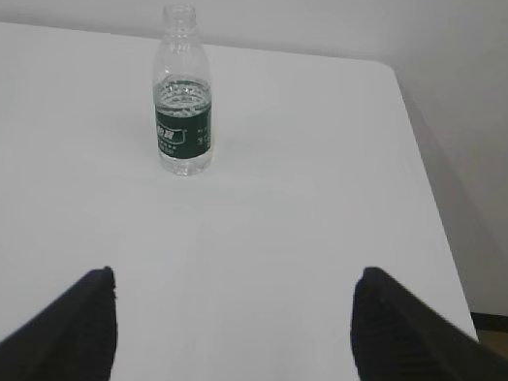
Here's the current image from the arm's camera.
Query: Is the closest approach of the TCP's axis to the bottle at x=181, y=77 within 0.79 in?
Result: nope
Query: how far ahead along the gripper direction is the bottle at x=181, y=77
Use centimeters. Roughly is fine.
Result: approx. 36 cm
